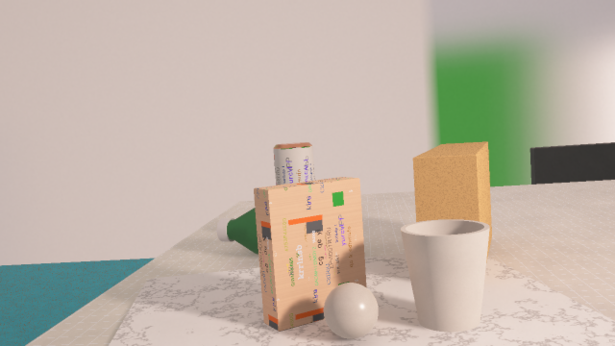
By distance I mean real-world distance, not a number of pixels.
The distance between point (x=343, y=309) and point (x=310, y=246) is 0.068m.
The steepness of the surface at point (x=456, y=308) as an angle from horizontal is 82 degrees.
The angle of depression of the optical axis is 5 degrees.
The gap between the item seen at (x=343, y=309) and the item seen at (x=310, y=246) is 0.026m.
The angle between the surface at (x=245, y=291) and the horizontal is 0 degrees.
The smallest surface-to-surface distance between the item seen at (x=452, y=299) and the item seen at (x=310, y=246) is 0.040m.
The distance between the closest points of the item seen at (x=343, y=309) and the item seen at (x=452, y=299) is 0.032m.
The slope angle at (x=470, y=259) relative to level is 82 degrees.
